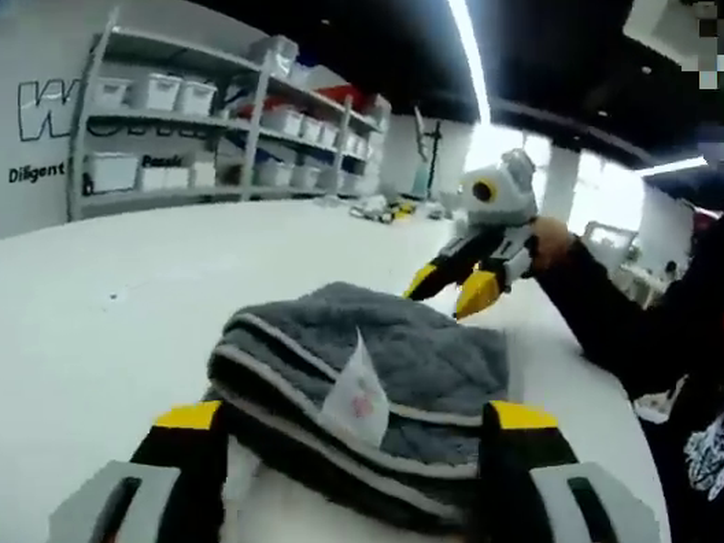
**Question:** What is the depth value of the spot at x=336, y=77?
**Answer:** approximately 400.3 cm

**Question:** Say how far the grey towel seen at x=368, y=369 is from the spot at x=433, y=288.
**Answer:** approximately 18.7 cm

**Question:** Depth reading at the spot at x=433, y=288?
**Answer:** approximately 29.7 cm

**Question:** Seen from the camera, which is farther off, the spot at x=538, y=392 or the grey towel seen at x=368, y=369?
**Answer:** the spot at x=538, y=392

